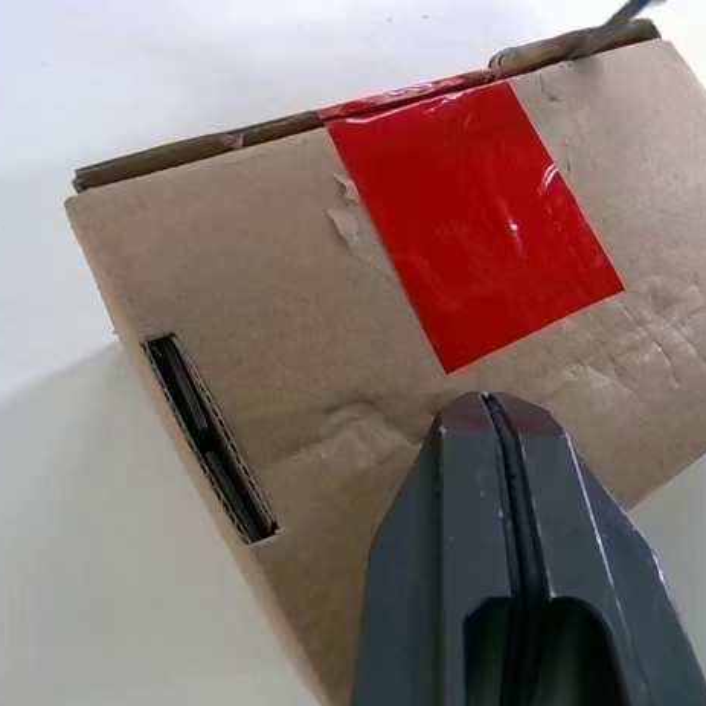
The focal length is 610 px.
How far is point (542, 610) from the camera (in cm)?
5.8
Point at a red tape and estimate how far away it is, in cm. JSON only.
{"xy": [496, 252], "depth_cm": 11.1}
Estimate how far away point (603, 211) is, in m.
0.121
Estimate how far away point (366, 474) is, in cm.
9.2
